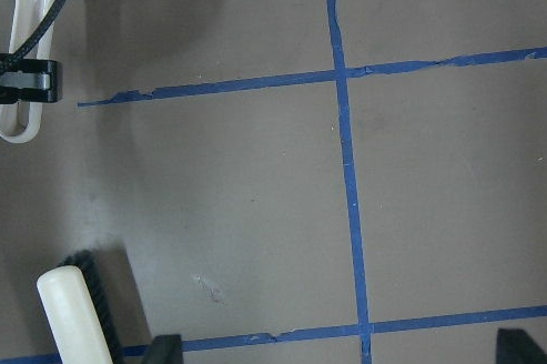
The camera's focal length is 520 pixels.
How far should I advance the hand so its fingertips are level with the brush handle near [62, 287] in cm? Roughly is fine.
27 centimetres
Which way, and how far, should the hand shift sideways to be centered on the brush handle near [62, 287] in cm? Roughly is fine.
left 21 centimetres
